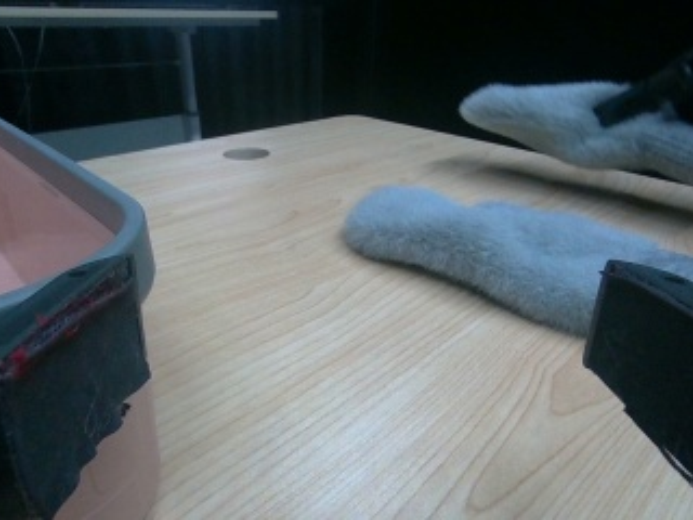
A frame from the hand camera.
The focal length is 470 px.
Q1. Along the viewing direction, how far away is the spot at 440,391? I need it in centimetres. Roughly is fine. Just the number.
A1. 19

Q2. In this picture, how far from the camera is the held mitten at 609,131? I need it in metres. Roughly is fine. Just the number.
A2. 0.37

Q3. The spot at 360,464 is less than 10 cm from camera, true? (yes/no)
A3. No.

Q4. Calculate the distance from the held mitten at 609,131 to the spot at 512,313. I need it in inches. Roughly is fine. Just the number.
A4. 8

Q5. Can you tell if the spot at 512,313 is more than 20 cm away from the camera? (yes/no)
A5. Yes.

